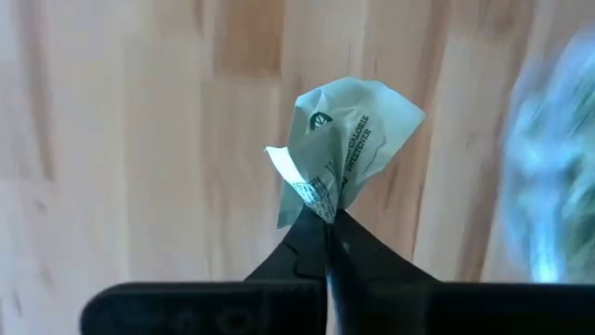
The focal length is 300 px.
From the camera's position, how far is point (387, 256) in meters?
0.070

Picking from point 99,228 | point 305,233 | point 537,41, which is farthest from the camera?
point 99,228

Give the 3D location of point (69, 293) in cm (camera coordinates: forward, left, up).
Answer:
(19.3, 14.9, -8.0)

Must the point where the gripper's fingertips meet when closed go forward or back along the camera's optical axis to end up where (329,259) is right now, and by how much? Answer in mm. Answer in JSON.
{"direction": "back", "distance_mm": 20}

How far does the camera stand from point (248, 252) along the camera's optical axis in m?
0.184

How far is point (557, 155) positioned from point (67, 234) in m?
0.293

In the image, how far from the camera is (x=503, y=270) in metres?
0.182

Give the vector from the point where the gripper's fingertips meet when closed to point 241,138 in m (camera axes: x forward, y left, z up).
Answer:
(0.061, 0.043, 0.037)

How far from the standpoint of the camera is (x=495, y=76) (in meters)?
0.161

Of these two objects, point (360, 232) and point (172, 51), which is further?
point (172, 51)

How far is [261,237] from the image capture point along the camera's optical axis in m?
0.182

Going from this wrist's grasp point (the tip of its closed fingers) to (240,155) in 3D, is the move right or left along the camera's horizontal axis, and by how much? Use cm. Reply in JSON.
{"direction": "left", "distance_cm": 4.4}

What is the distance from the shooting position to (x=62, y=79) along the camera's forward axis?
167 mm

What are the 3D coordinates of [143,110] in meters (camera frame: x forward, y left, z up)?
(0.169, 0.088, 0.034)

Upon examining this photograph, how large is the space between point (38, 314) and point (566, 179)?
1.103ft

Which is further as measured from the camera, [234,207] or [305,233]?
[234,207]

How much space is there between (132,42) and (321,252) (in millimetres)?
159

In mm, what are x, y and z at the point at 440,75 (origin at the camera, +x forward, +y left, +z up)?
(162, -76, 51)

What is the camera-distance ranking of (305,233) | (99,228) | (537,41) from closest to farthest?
(305,233)
(537,41)
(99,228)

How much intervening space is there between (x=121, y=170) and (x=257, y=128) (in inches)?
3.36

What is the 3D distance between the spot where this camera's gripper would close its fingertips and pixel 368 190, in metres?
0.072

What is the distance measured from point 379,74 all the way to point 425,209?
0.082 metres

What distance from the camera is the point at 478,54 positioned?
15.9 cm

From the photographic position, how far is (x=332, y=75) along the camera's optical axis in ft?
0.536

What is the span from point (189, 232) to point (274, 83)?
0.102 meters

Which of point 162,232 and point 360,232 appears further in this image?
point 162,232

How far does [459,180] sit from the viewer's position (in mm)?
172
